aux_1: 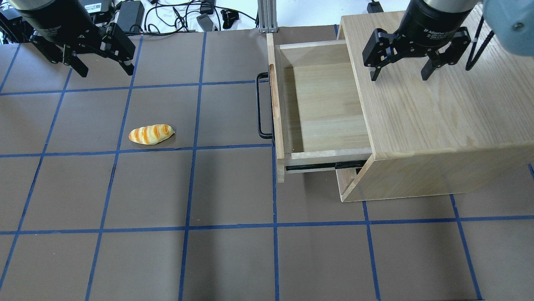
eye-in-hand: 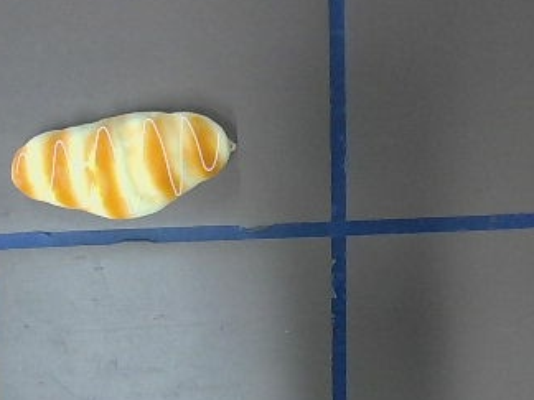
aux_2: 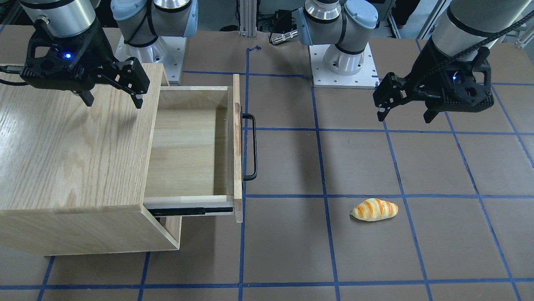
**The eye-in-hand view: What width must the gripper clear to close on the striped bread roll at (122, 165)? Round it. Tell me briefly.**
Around 6 cm across.

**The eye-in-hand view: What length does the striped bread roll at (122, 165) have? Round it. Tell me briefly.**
Around 14 cm long.

